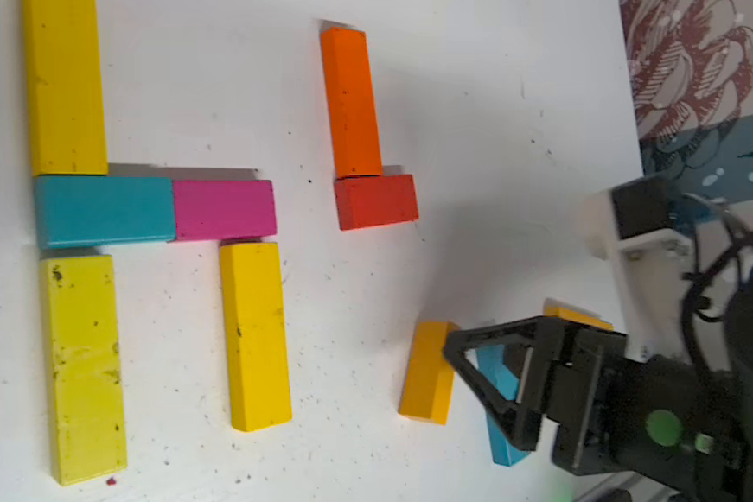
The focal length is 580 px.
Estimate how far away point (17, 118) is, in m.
0.26
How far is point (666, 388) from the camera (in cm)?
27.5
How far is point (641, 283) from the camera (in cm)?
29.5
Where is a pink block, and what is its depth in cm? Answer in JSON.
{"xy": [224, 209], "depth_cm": 29.6}
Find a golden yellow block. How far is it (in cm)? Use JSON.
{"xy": [257, 337], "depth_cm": 29.8}
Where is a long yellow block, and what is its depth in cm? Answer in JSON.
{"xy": [64, 69], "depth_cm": 25.5}
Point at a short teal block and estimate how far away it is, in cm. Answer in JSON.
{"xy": [103, 209], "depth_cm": 25.8}
